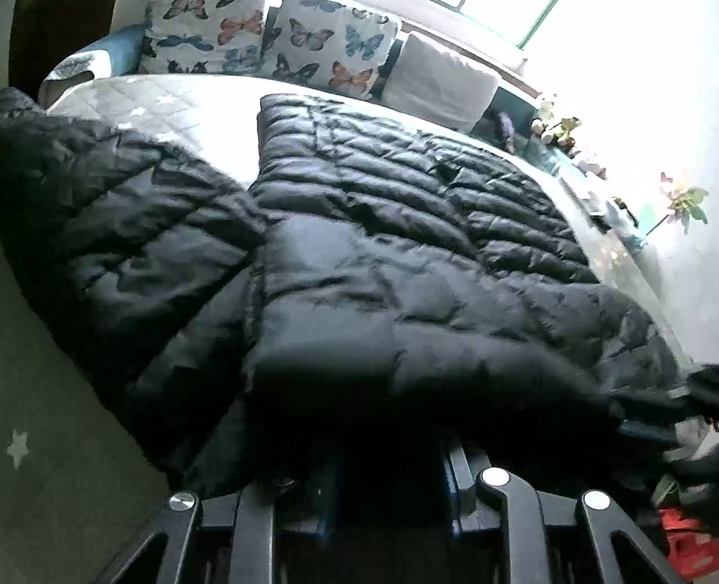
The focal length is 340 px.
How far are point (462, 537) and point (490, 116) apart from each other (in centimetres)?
254.7

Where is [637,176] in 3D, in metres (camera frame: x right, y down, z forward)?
(1.828, -0.833, 1.648)

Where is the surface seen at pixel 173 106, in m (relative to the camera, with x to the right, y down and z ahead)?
(-0.270, -0.269, 0.386)

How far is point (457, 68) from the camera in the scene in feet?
5.752

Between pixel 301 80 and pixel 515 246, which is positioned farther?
pixel 301 80

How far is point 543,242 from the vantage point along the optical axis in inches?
16.45

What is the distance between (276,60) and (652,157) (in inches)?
94.64

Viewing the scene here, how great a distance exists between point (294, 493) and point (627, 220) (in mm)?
2080

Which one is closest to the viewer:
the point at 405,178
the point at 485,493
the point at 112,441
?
the point at 485,493

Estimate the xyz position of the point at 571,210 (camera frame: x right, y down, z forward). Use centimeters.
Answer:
(52.5, -21.7, 72.8)

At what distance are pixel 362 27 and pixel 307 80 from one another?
1.454ft

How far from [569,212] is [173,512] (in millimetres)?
888

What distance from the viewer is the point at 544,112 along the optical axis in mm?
2146

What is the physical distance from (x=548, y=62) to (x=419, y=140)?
3284mm

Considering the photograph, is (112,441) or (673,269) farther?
(673,269)

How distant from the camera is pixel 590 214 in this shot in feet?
2.547

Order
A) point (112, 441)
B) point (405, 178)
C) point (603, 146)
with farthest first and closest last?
1. point (603, 146)
2. point (405, 178)
3. point (112, 441)

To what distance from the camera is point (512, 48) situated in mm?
2460

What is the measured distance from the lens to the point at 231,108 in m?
0.427

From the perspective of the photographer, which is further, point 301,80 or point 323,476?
point 301,80

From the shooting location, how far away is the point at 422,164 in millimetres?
424

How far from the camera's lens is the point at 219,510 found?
0.212 feet

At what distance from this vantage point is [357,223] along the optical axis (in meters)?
0.290
